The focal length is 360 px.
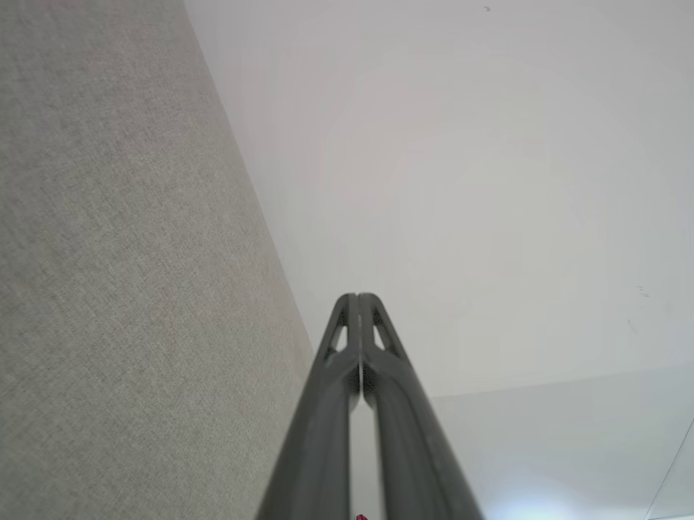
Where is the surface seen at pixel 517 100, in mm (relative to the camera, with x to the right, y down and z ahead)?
(245, -230, 489)

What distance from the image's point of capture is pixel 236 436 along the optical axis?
0.280 metres

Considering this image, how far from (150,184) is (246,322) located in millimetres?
144

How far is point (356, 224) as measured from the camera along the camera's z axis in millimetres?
634

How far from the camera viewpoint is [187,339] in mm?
244

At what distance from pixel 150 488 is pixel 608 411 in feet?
3.128

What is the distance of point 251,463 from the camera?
0.298m

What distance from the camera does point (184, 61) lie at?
1.007ft

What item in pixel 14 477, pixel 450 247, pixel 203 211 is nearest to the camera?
pixel 14 477

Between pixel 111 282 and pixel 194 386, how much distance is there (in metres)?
0.091

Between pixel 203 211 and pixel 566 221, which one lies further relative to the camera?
pixel 566 221

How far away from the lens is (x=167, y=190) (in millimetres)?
251

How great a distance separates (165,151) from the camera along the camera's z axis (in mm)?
256

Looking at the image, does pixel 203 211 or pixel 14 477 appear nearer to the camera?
pixel 14 477

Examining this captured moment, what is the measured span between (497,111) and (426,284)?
0.323 metres

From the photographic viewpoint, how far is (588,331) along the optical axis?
2.245 feet

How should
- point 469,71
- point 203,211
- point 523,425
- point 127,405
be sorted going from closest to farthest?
point 127,405, point 203,211, point 469,71, point 523,425

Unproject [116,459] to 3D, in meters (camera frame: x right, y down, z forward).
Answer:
(-0.116, 0.101, 0.182)

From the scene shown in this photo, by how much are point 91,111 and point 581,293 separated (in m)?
0.742

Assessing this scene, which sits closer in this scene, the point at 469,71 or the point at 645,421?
the point at 469,71

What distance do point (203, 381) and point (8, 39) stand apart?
8.52 inches

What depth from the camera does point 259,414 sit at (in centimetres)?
32.3

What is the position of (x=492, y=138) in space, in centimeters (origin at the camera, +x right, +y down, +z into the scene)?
(22.0, -18.5, 52.3)
